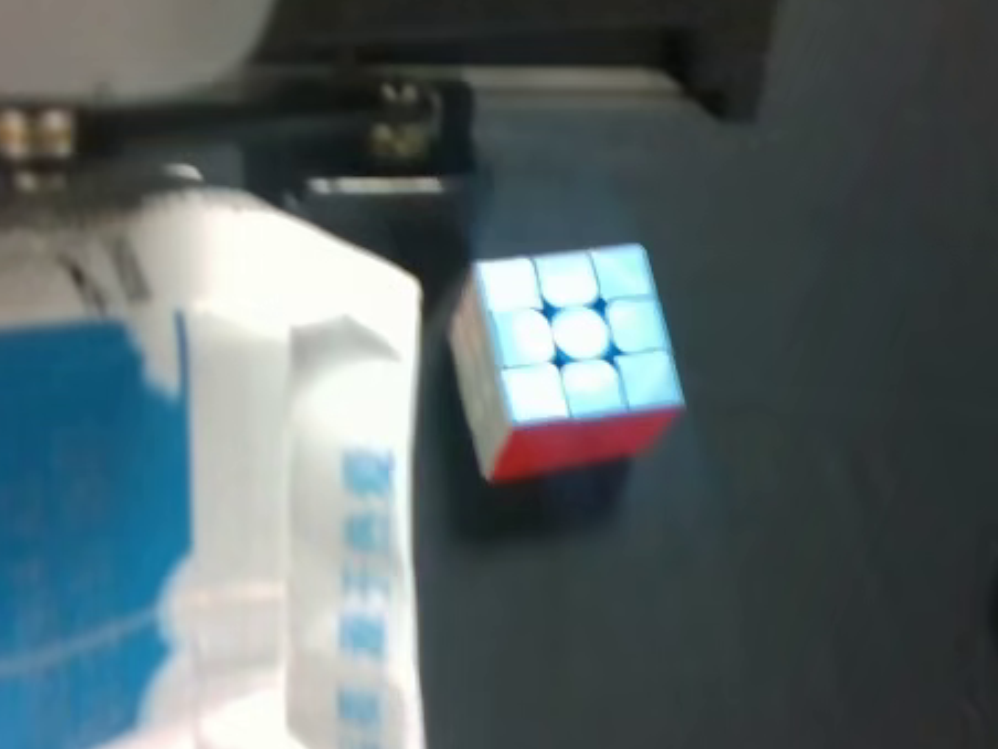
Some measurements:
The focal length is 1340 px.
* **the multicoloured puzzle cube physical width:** 7.2 cm
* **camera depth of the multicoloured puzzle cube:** 41.3 cm
